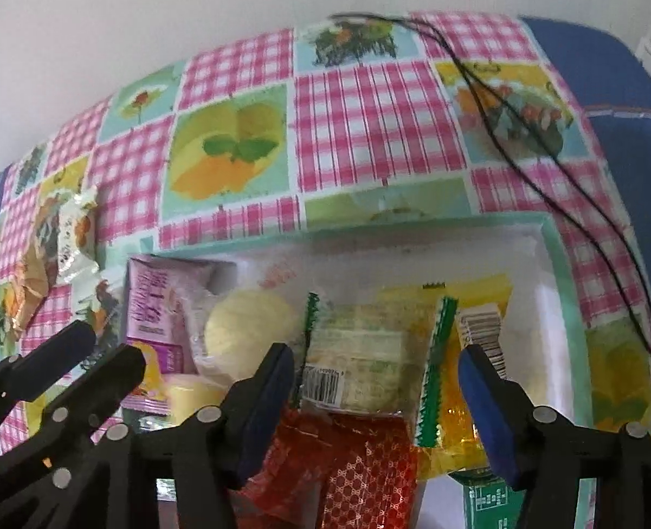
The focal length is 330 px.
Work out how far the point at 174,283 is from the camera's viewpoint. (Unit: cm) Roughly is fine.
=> It's about 20 cm away.
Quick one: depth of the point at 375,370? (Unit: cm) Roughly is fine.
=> Roughly 15 cm.
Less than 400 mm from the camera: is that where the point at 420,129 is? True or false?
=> True.
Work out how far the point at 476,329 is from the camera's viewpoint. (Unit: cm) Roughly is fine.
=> Estimated at 14 cm.
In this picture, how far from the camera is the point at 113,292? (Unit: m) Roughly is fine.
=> The depth is 0.25 m.
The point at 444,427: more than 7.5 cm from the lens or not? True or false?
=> True.
